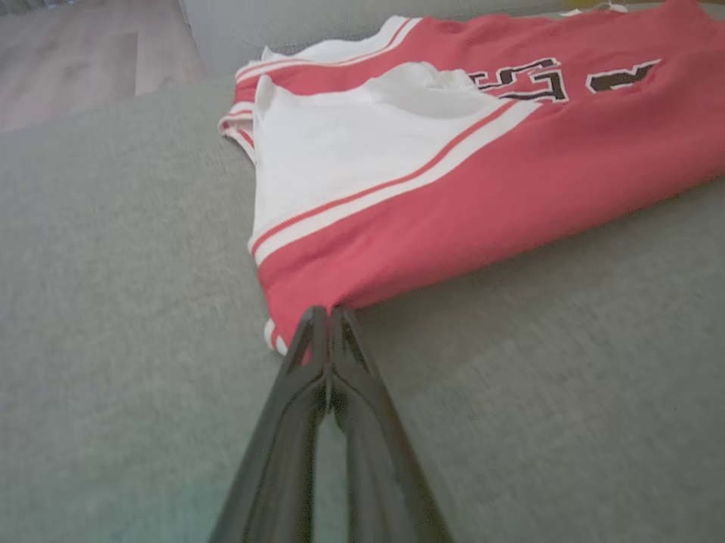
Point (134,463) sits 93mm from the camera.
In the real scene, point (216,499) and point (154,133) are separated by 219mm, point to point.
Of point (635,343) and point (178,77), the camera is closer to point (635,343).
When point (216,499) and point (173,44) are compared by distance to the camera, the closer is point (216,499).
